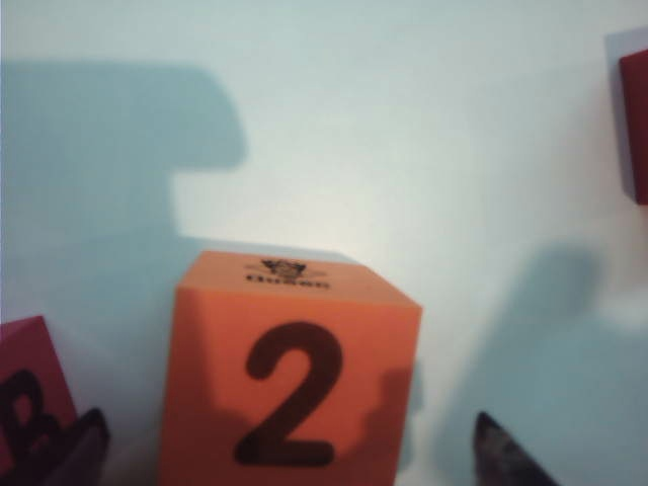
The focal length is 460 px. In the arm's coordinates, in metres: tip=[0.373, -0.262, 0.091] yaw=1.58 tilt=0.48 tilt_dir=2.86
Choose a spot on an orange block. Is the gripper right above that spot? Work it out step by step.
Orange block: pixel (291, 361)
Spot straight below the gripper: (287, 425)
Gap right in the picture: about 0.001 m
Gap up in the picture: about 0.014 m
Picture right, in the arm's axes = (cos(yaw), sin(yaw)) = (cos(1.58), sin(1.58)) = (-0.009, 1.000)
Picture up, in the arm's axes = (-sin(yaw), cos(yaw)) = (-1.000, -0.009)
Move = gap right * picture right + gap up * picture up = 0.001 * (-0.009, 1.000) + 0.014 * (-1.000, -0.009) = (-0.014, 0.001) m
Target = tip + move = (0.373, -0.262) + (-0.014, 0.001) = (0.359, -0.261) m
Length of the move = sqrt((-0.014)^2 + 0.001^2) = 0.014 m
Lined up (within 0.02 m)? 0.014 < 0.02, so yes
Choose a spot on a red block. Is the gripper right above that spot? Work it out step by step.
Red block: pixel (633, 65)
Spot straight below the gripper: (287, 425)
Gap right in the picture: about 0.110 m
Gap up in the picture: about 0.095 m
Picture right, in the arm's axes = (cos(yaw), sin(yaw)) = (cos(1.58), sin(1.58)) = (-0.009, 1.000)
Picture up, in the arm's axes = (-sin(yaw), cos(yaw)) = (-1.000, -0.009)
Move = gap right * picture right + gap up * picture up = 0.110 * (-0.009, 1.000) + 0.095 * (-1.000, -0.009) = (-0.096, 0.109) m
Target = tip + move = (0.373, -0.262) + (-0.096, 0.109) = (0.277, -0.153) m
Length of the move = sqrt((-0.096)^2 + 0.109^2) = 0.145 m
Lined up (within 0.02 m)? 0.145 >= 0.02, so no
